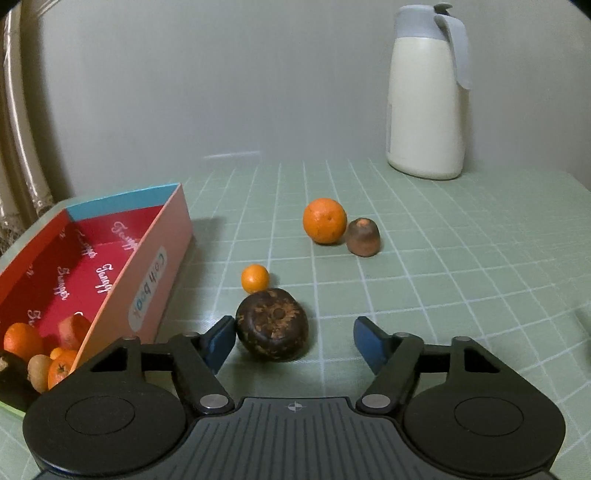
Rotating the image by a half turn, which half holds the colourful box at column 107, row 259, right or left?
Answer:
Right.
Would a stick that only spans the distance from the camera to the tangerine at column 325, row 217 be long enough to touch the dark fruit at column 272, row 322 from the camera?
Answer:
Yes.
Under the convention that brightness falls off with distance from the lens in a depth image, which object shows up more brightly, the dark fruit at column 272, row 322 or the tangerine at column 325, row 217?
Answer:
The dark fruit.
